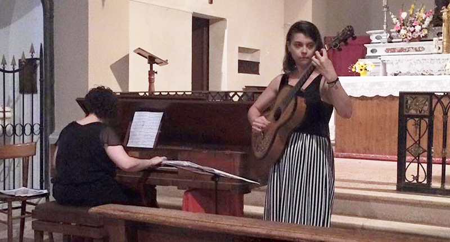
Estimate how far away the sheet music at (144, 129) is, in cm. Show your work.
Opposite edges: (148, 111), (140, 148)
True size ≈ 25.5 cm
Size in the image = √((148 − 140)² + (148 − 111)²) = 38 px
Focal length ≈ 580 px
Distance = focal length × true size ÷ size in the image = 580 × 25.5 ÷ 38 = 389.2 cm
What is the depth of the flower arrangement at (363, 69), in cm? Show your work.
Opposite edges: (350, 68), (373, 68)
True size ≈ 32.4 cm
Size in the image = 373 − 350 = 23 px
Distance = focal length × true size ÷ size in the image = 580 × 32.4 ÷ 23 = 817.0 cm
